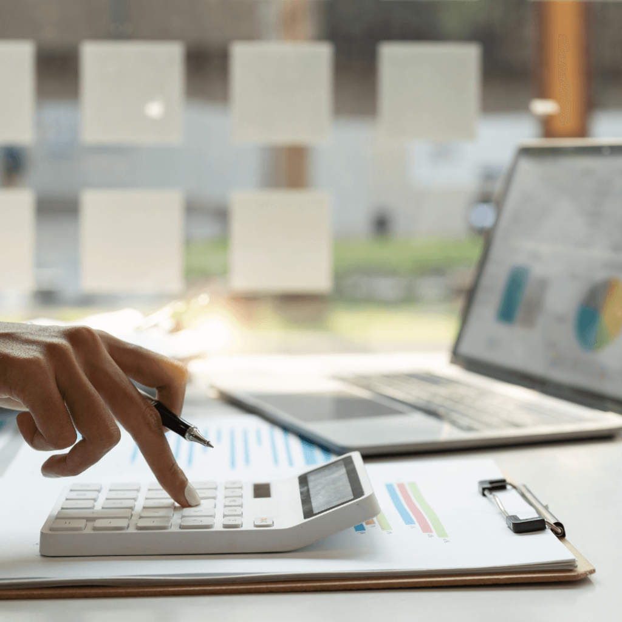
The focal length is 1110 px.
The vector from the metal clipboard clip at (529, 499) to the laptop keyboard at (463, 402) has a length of 7.7in.
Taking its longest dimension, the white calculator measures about 6.1in.
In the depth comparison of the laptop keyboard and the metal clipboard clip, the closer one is the metal clipboard clip.
